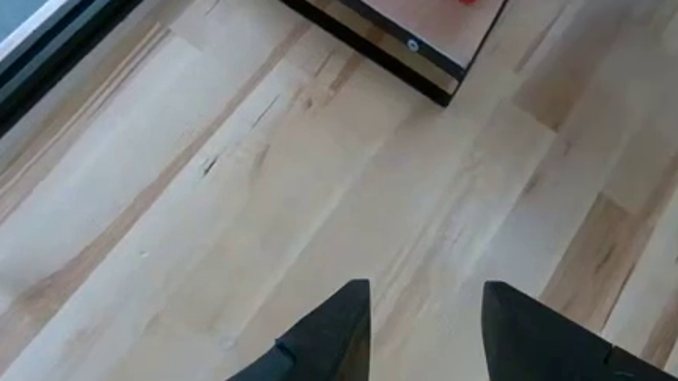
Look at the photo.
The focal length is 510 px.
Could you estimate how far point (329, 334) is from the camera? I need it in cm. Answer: 7.8
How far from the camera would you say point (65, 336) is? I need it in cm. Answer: 29.3
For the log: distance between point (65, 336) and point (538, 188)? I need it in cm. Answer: 29.8
